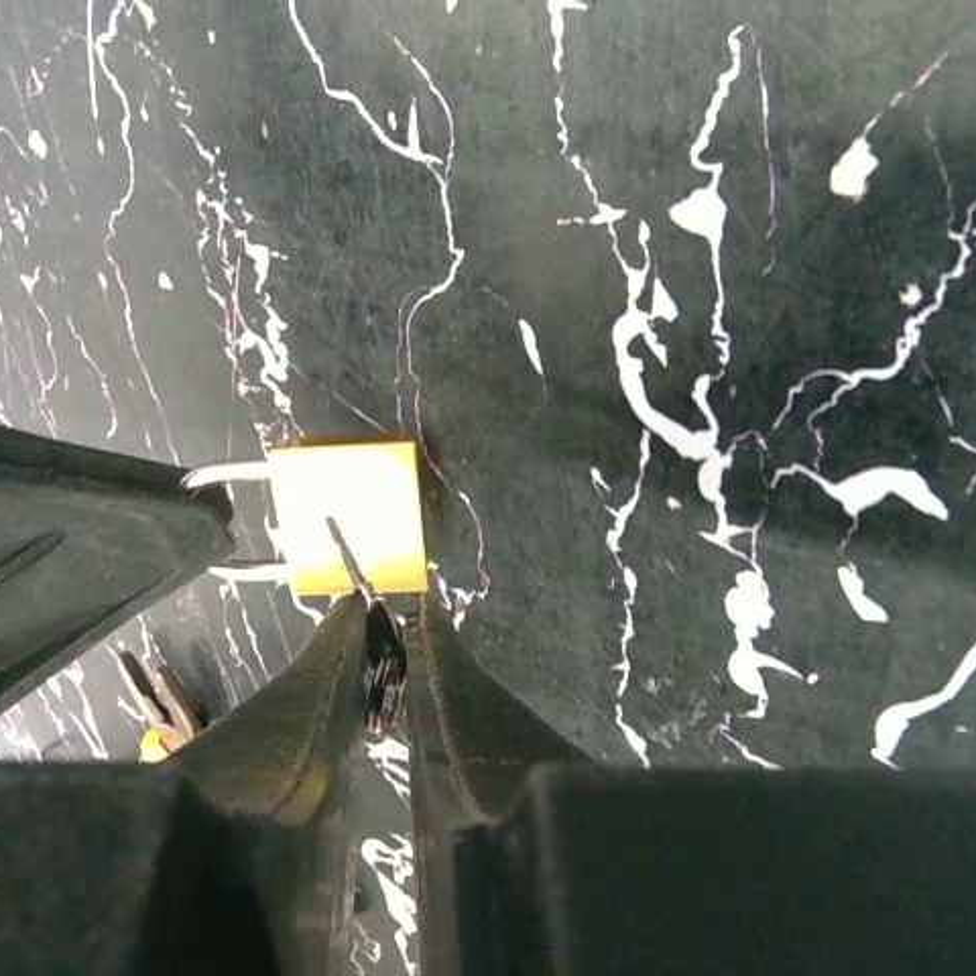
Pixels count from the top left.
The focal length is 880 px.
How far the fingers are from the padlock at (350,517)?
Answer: I estimate 4.7 centimetres.
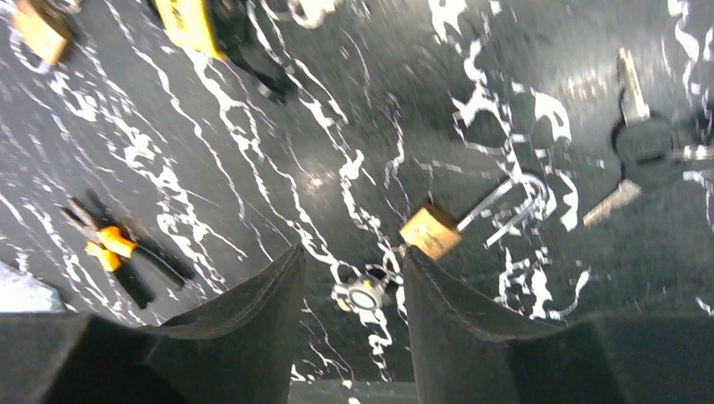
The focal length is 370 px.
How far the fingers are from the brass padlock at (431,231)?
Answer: I estimate 9.0 centimetres.
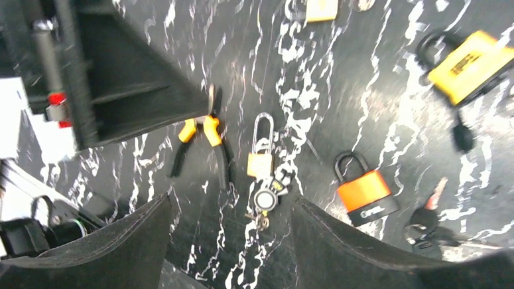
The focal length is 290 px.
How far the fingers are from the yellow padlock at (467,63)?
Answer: I estimate 22.9 centimetres.
